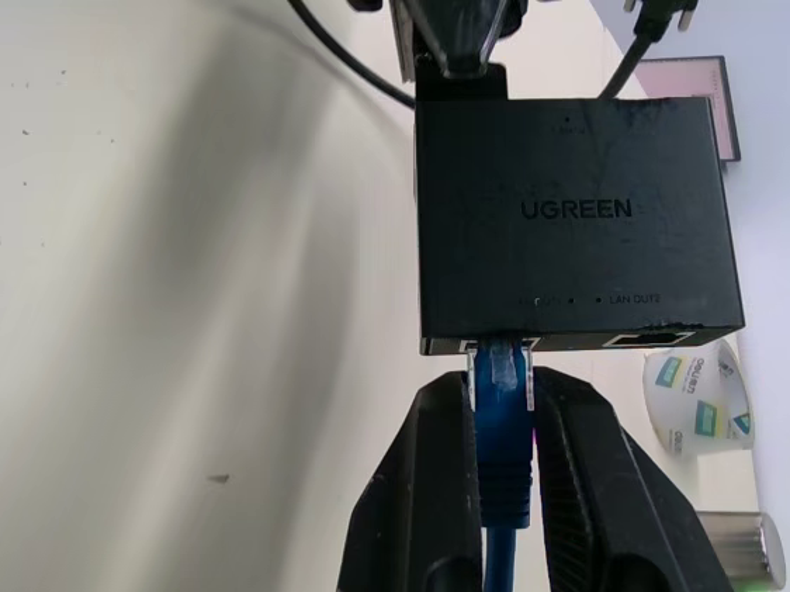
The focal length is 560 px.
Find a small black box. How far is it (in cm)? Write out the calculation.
Location: (577, 232)
Opposite edges: (419, 228), (727, 218)
Size in pixels = √((727 - 419)² + (228 - 218)²) = 308 px
True size ≈ 6.0 cm
Depth = focal length · true size / size in pixels = 560 · 6.0 / 308 = 10.9 cm
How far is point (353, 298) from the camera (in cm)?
23.3
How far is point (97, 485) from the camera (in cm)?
14.6
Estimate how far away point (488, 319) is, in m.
0.098
